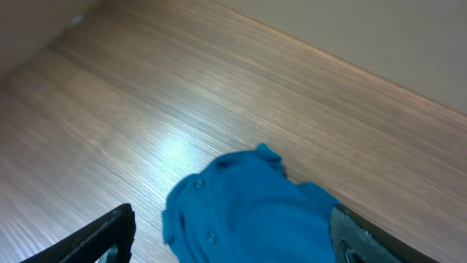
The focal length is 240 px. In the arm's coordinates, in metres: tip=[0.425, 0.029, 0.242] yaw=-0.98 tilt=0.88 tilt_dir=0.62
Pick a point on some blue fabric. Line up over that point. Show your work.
Blue fabric: pixel (244, 218)
Going straight down, the gripper lands at: (238, 230)
Gap right in the image ~ 0.006 m
Gap up in the image ~ 0.013 m
Image right, in the arm's axes = (cos(yaw), sin(yaw)) = (cos(-0.98), sin(-0.98)) = (0.557, -0.830)
Image up, in the arm's axes = (-sin(yaw), cos(yaw)) = (0.830, 0.557)
Move = gap right * image right + gap up * image up = 0.006 * (0.557, -0.830) + 0.013 * (0.830, 0.557) = (0.014, 0.002) m
New position = tip + move = (0.425, 0.029) + (0.014, 0.002) = (0.439, 0.031) m
Distance to move = sqrt(0.014**2 + 0.002**2) = 0.014 m
Already lined up (within 0.02 m)? 0.014 < 0.02, so yes
